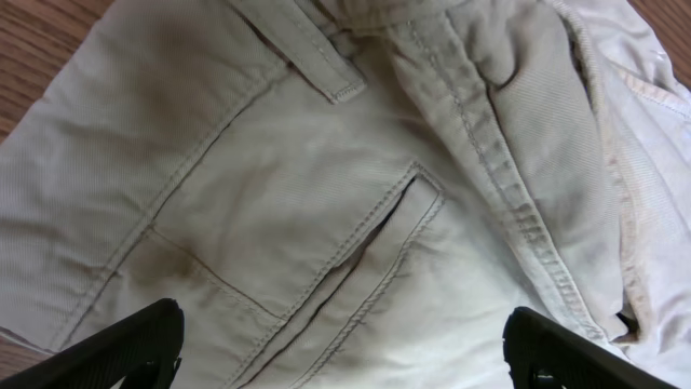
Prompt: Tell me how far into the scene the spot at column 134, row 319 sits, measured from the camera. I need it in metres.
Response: I'd say 0.078 m.

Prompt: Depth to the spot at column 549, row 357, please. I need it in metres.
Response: Roughly 0.076 m.

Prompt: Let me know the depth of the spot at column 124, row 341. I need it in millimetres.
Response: 71 mm.

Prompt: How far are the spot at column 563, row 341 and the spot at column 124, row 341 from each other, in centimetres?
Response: roughly 9.0 cm

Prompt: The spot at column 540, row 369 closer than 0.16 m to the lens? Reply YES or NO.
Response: YES.

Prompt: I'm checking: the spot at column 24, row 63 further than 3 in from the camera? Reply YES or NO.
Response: YES.

